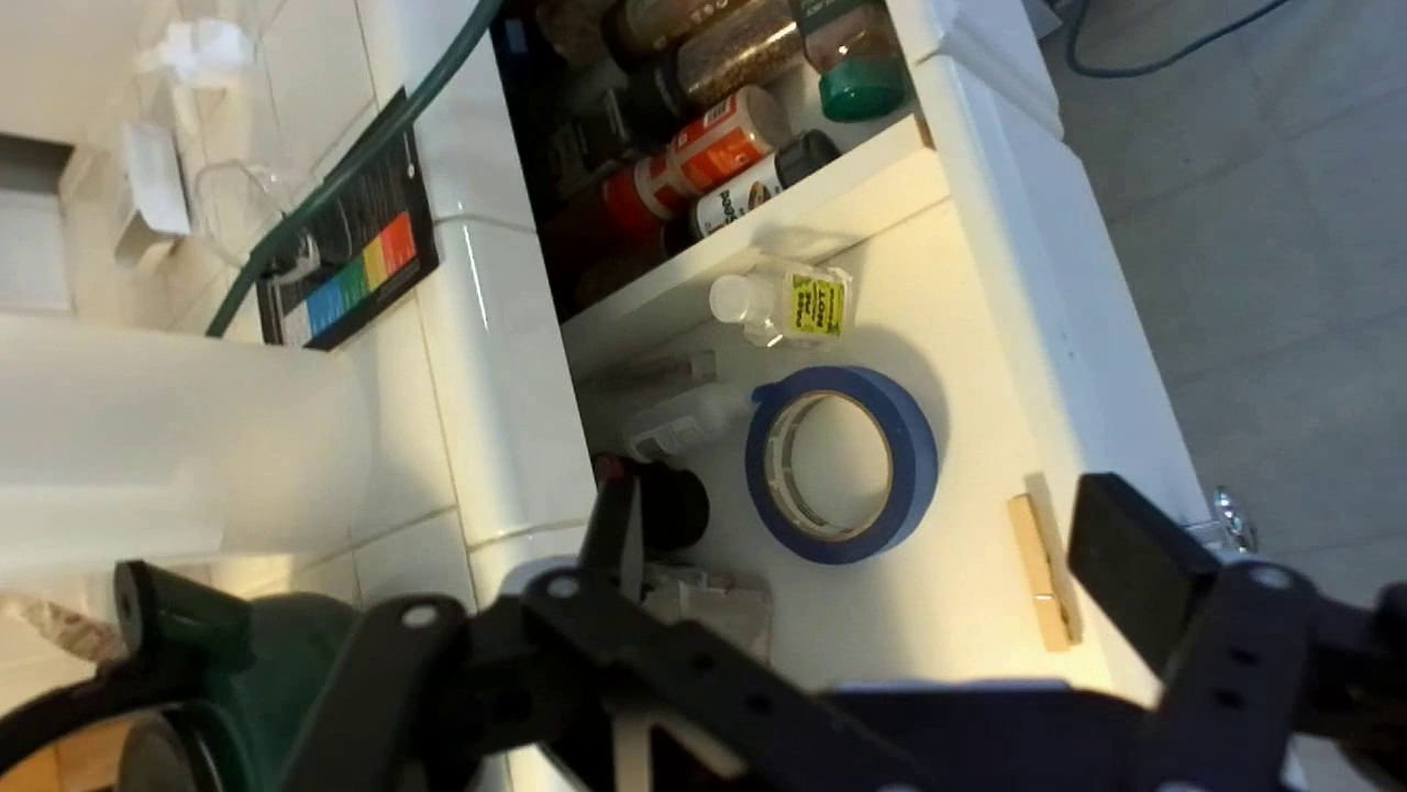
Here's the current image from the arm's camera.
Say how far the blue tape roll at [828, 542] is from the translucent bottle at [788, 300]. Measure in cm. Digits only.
13.1
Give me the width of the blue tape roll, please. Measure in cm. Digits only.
10.9
